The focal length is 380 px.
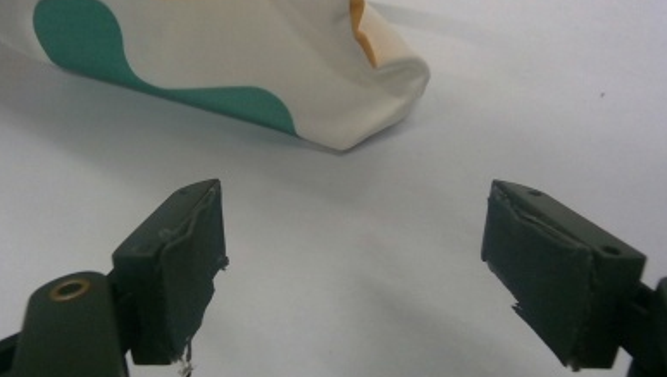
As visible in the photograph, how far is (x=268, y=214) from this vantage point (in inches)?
6.55

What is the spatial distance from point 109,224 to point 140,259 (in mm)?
124

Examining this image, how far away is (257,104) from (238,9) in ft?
0.142

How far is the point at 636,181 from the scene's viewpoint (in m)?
0.168

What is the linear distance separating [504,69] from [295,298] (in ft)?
0.578

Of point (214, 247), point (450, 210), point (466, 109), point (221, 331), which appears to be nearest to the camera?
point (214, 247)

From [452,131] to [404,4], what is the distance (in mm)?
131

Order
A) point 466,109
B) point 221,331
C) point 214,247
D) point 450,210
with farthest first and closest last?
point 466,109 > point 450,210 > point 221,331 > point 214,247

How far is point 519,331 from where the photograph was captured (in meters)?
0.133

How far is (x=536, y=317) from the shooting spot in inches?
3.10

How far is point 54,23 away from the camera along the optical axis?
7.79 inches

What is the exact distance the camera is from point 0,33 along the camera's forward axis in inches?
8.16

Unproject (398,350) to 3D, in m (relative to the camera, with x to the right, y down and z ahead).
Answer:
(0.022, 0.056, 0.131)

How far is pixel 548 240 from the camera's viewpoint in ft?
0.243

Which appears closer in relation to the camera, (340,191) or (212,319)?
(212,319)

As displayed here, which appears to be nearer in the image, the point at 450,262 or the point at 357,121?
the point at 450,262

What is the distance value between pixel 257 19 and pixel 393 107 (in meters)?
0.074

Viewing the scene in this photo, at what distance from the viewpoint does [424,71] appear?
0.169m

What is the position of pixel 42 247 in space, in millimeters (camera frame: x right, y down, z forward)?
(-128, 26, 160)

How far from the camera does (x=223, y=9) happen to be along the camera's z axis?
16.9 centimetres

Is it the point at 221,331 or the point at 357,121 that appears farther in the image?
the point at 357,121

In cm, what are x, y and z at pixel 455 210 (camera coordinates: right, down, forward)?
(5.2, 1.0, 16.3)
